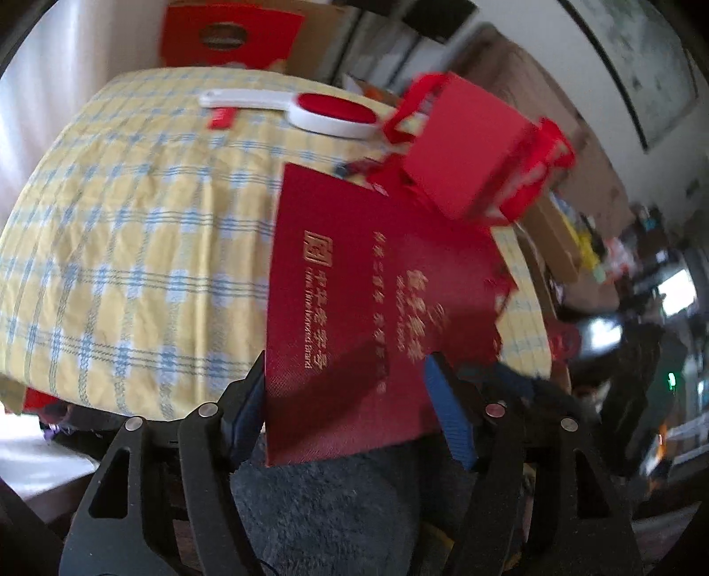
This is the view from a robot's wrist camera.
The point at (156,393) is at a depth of eleven centimetres.
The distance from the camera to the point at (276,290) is twelve centimetres.
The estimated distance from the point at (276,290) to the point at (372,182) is seventeen centimetres.
